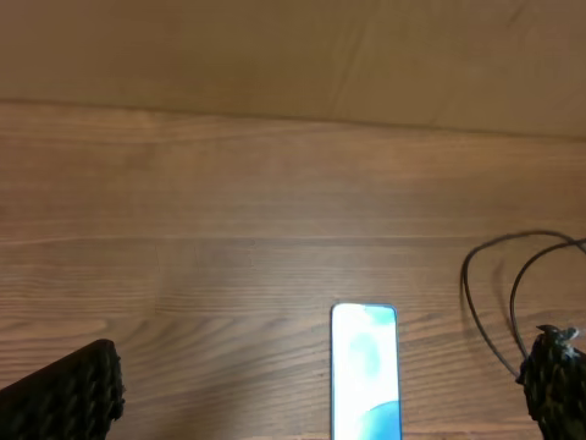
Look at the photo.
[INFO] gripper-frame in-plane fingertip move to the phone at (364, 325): Right: 5.9 centimeters / down: 23.2 centimeters.
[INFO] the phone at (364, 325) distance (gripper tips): 36.8 centimeters.
